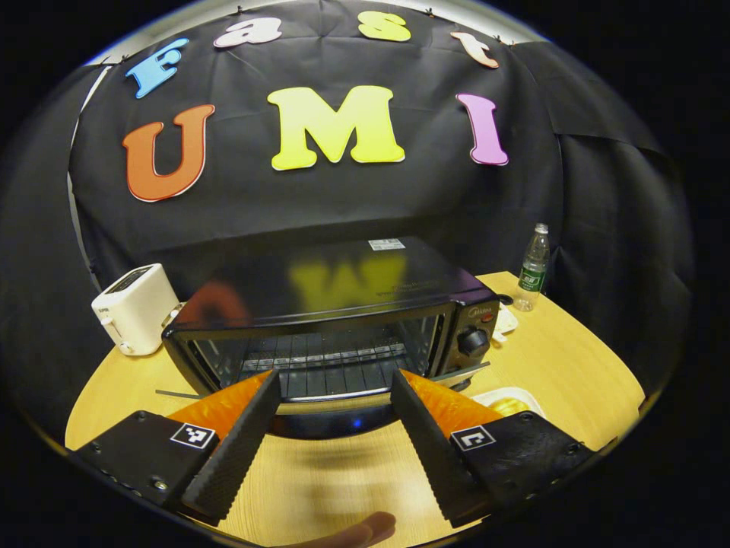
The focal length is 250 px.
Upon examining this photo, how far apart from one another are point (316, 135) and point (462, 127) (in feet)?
1.34

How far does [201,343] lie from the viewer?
0.626ft

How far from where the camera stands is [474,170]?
577 mm

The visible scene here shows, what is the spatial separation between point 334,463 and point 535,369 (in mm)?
346

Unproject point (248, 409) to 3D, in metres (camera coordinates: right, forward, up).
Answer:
(-0.054, 0.088, -0.073)

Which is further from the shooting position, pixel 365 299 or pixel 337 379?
pixel 337 379

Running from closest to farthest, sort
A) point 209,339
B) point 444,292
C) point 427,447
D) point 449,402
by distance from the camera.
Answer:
1. point 427,447
2. point 449,402
3. point 209,339
4. point 444,292

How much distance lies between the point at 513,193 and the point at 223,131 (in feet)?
2.77

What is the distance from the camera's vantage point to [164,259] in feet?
1.54

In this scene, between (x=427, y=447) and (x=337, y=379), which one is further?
(x=337, y=379)

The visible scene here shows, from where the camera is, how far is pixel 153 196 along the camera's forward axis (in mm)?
411

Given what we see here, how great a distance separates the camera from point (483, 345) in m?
0.21

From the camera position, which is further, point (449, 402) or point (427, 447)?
point (449, 402)

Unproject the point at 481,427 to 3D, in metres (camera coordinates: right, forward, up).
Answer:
(0.048, 0.068, -0.067)

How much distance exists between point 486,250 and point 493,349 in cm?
41.5

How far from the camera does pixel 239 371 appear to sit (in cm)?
26.9

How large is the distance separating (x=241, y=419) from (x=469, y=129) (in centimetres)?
79.3

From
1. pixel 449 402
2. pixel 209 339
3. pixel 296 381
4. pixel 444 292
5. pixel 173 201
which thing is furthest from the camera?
pixel 173 201

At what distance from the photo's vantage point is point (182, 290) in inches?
20.00

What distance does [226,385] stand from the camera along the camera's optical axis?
22.1cm

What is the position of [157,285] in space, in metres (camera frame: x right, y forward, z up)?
(-0.449, 0.384, -0.027)

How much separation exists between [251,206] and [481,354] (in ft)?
1.78

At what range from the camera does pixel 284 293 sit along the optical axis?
8.59 inches
